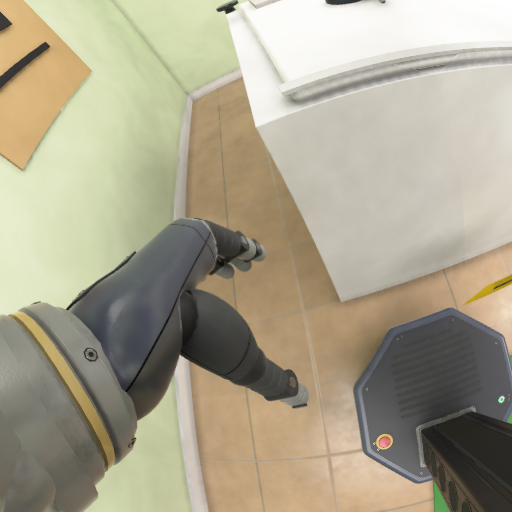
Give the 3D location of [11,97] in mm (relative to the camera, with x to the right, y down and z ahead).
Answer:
(-874, -567, 538)

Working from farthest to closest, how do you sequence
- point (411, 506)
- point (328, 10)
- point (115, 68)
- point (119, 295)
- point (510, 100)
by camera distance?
1. point (115, 68)
2. point (411, 506)
3. point (328, 10)
4. point (510, 100)
5. point (119, 295)

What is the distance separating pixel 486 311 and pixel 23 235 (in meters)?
1.618

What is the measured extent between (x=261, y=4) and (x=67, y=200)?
0.904 meters

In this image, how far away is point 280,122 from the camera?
0.949 feet

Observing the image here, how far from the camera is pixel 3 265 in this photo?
1.658 feet

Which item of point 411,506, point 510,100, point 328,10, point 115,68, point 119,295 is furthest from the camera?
point 115,68

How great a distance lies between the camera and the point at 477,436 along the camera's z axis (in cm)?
29.2

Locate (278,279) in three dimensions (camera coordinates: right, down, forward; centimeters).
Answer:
(9.8, 10.3, 115.7)

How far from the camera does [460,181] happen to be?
0.412m

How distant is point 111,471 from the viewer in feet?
1.868

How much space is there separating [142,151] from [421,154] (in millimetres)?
1401

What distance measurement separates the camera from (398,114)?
0.282 m

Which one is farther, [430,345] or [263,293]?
[263,293]

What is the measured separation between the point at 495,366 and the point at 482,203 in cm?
45.1

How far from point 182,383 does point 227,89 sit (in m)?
2.316

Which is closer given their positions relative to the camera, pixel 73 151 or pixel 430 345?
pixel 430 345

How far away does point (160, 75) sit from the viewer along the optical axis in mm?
1766

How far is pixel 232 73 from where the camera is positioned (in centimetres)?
205.5

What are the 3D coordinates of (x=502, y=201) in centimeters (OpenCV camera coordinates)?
(66.3, -14.7, 48.8)

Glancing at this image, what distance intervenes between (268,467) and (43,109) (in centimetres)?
167.1

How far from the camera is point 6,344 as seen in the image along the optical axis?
0.124 ft

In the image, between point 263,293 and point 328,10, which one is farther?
point 263,293
